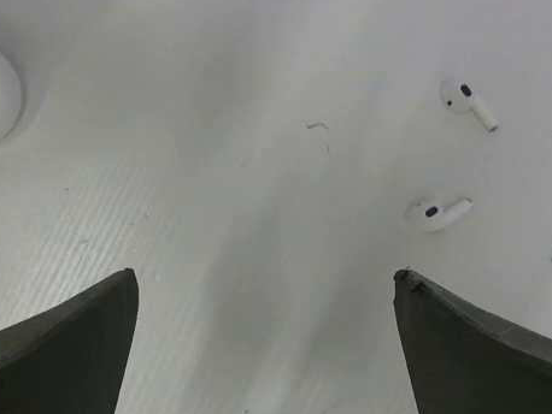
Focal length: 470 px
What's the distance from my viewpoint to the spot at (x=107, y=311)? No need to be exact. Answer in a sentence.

Looking through the camera, the spot at (x=107, y=311) is about 12 centimeters away.

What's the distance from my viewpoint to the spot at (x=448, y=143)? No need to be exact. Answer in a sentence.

Looking through the camera, the spot at (x=448, y=143) is about 23 centimeters away.

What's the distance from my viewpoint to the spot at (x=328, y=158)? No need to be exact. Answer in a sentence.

Looking through the camera, the spot at (x=328, y=158) is about 23 centimeters away.

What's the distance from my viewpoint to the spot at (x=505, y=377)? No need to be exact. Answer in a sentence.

Looking through the camera, the spot at (x=505, y=377) is about 8 centimeters away.

